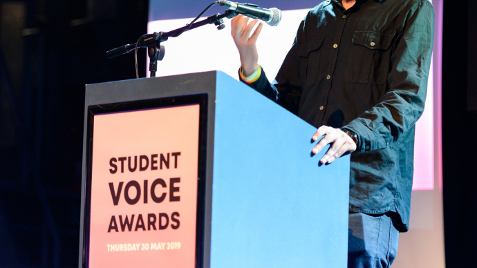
How long is the pocket flap located at (373, 39) physically?
(A) 0.19 m
(B) 0.12 m
Answer: B
What's the actual width across the chest pocket located at (369, 58)?
(A) 0.13 m
(B) 0.08 m
Answer: A
